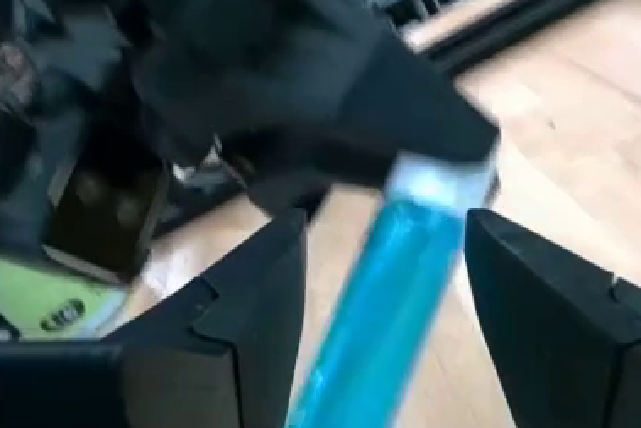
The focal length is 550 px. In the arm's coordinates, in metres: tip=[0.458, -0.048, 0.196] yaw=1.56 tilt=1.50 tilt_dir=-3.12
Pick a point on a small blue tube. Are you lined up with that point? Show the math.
Small blue tube: pixel (347, 405)
Spot straight below the gripper: (412, 275)
Gap right in the picture: about -0.023 m
Gap up in the picture: about -0.013 m
Picture right, in the arm's axes = (cos(yaw), sin(yaw)) = (cos(1.56), sin(1.56)) = (0.011, 1.000)
Picture up, in the arm's axes = (-sin(yaw), cos(yaw)) = (-1.000, 0.011)
Move = gap right * picture right + gap up * picture up = -0.023 * (0.011, 1.000) + (-0.013) * (-1.000, 0.011) = (0.013, -0.023) m
Goal = tip + move = (0.458, -0.048) + (0.013, -0.023) = (0.471, -0.071) m
Distance to move = sqrt(0.013^2 + (-0.023)^2) = 0.026 m
Lined up (within 0.02 m)? 0.026 >= 0.02, so no
